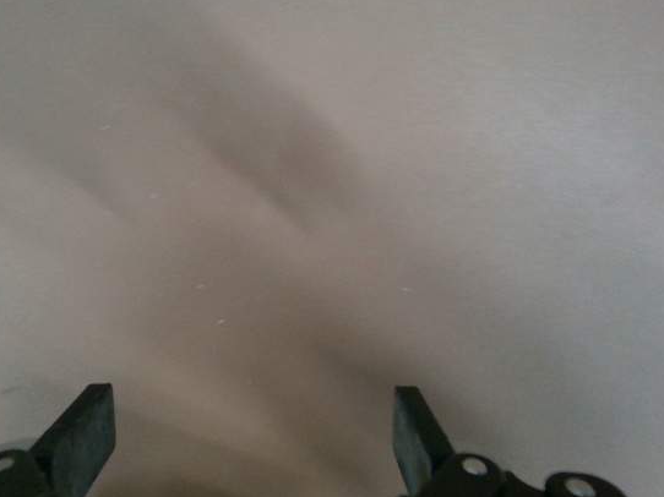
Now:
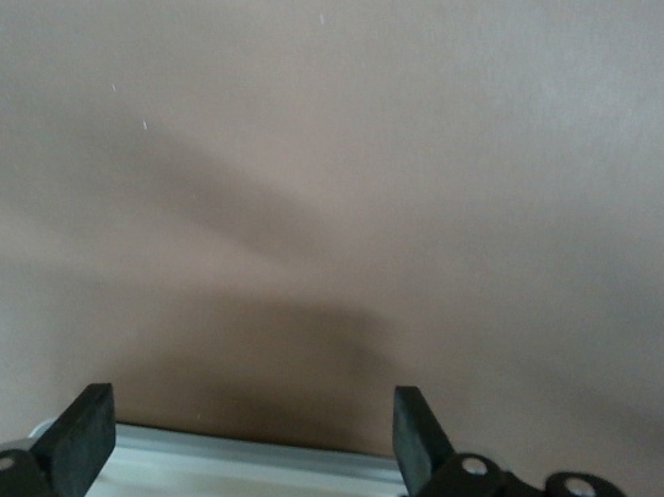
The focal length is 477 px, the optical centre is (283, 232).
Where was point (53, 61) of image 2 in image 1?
[147, 254]
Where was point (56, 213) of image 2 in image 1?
[117, 362]
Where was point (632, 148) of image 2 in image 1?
[633, 443]
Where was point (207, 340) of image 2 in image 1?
[225, 482]
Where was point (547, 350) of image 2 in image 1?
out of view
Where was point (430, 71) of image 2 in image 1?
[483, 349]
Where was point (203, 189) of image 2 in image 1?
[257, 379]
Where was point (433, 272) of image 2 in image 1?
hidden
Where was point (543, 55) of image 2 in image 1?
[581, 362]
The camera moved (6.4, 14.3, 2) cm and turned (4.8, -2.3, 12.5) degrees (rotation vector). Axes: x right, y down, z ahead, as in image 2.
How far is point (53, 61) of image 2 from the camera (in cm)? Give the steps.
Same point in image 1: (147, 254)
Lens distortion: small
With the camera's turn undone = (147, 254) rotated by (-4.8, 2.3, -12.5) degrees = (178, 320)
Disparity in y = 320 - 61 = 259 px
Pixels from centre = 320 - 232 = 88 px
Depth = (focal length · move down - pixels from centre · move ahead) / disparity = (477 · 14.3 - 88 · 2) / 259 = (6821.1 - 176) / 259 = 6645.1 / 259 = 25.7 cm
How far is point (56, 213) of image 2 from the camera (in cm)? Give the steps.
Same point in image 1: (117, 362)
Lens distortion: small
With the camera's turn undone = (117, 362) rotated by (-4.8, 2.3, -12.5) degrees = (170, 436)
Disparity in y = 436 - 213 = 223 px
Pixels from centre = 436 - 232 = 204 px
Depth = (focal length · move down - pixels from centre · move ahead) / disparity = (477 · 14.3 - 204 · 2) / 223 = (6821.1 - 408) / 223 = 6413.1 / 223 = 28.8 cm
